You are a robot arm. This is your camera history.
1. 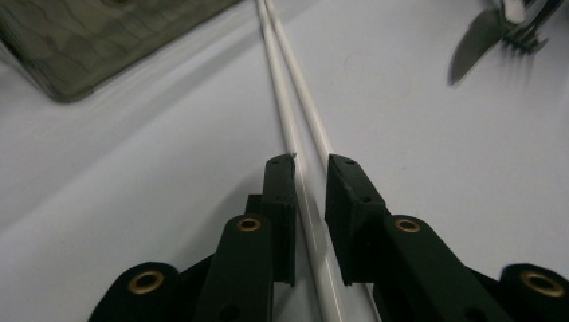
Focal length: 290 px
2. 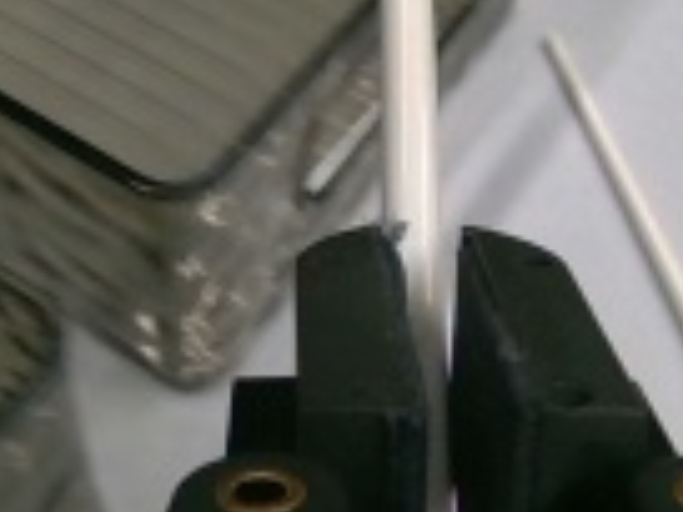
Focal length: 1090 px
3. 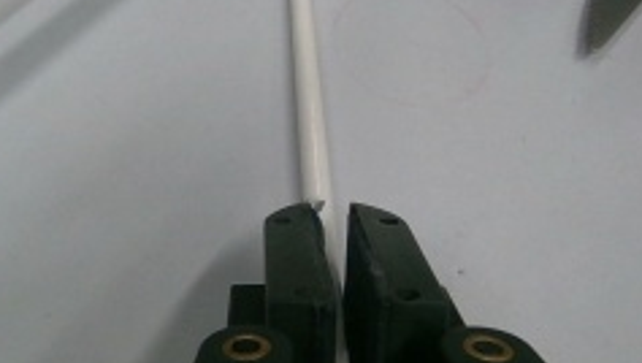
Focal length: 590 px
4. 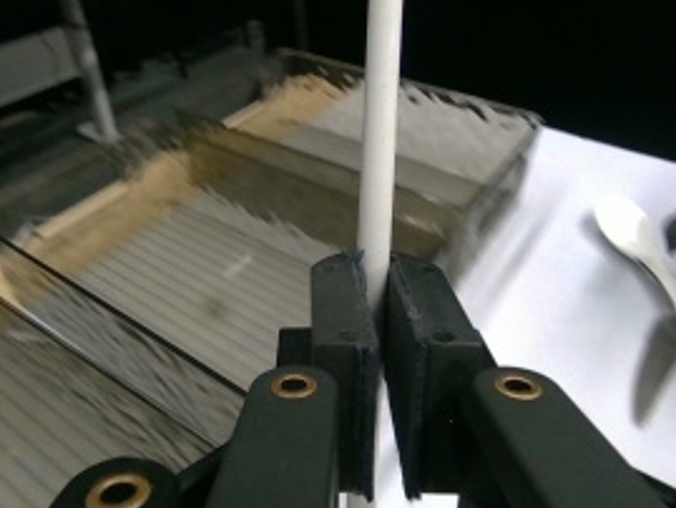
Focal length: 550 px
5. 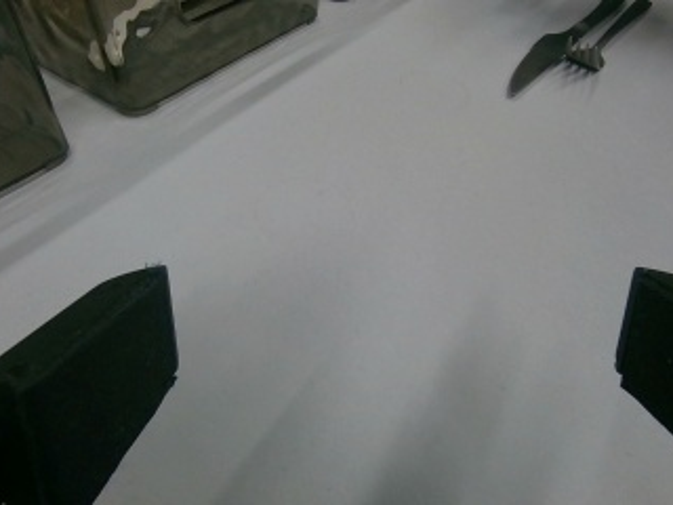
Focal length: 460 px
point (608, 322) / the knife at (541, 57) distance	20 cm
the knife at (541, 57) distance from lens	29 cm
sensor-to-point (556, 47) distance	29 cm
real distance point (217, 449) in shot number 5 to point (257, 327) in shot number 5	4 cm
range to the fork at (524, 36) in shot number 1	20 cm
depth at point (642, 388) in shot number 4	33 cm
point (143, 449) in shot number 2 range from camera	23 cm
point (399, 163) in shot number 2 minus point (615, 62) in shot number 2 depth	-19 cm
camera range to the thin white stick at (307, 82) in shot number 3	14 cm
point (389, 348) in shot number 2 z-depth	9 cm
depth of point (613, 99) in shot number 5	27 cm
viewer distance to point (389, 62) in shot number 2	12 cm
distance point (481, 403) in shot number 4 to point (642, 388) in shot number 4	32 cm
